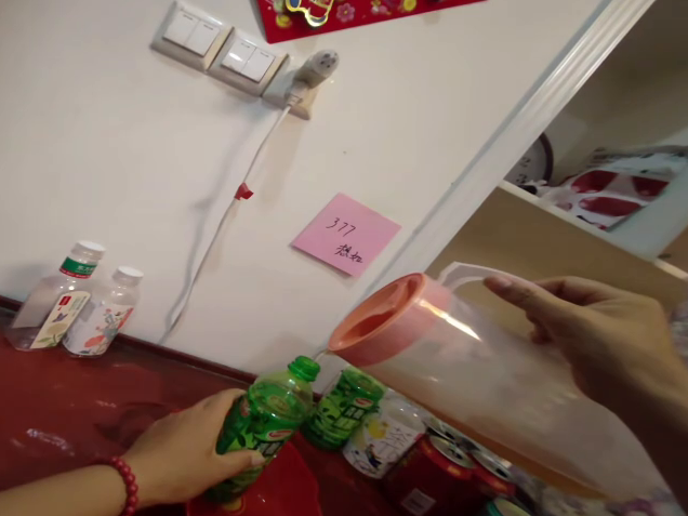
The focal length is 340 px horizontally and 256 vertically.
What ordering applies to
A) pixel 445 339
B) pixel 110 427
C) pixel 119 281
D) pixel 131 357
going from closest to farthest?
pixel 445 339 < pixel 110 427 < pixel 119 281 < pixel 131 357

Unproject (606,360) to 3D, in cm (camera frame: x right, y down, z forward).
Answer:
(14.9, 8.2, 27.6)

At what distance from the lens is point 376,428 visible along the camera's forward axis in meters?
0.518

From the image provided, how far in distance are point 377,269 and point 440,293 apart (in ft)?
1.101

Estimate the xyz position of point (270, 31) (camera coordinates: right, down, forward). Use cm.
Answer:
(-9.8, -41.6, 45.6)

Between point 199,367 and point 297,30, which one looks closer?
point 297,30

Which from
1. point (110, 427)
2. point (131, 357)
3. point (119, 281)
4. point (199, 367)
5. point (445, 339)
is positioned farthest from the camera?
point (199, 367)

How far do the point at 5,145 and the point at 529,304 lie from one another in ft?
2.130

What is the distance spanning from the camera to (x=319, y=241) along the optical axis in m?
0.583

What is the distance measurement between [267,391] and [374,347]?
0.573 feet

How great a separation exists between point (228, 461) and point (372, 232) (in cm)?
46.7

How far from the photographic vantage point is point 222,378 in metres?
0.540

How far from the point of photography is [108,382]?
38.4 cm

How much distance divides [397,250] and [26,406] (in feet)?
1.963

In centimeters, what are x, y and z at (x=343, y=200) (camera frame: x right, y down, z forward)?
(-0.4, -12.4, 58.8)

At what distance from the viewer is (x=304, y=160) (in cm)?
53.6

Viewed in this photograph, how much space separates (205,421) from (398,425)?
0.994ft

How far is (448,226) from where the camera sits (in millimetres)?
675

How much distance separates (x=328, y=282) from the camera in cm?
60.9

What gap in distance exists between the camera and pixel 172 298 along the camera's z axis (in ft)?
1.688

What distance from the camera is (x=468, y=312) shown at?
0.315m
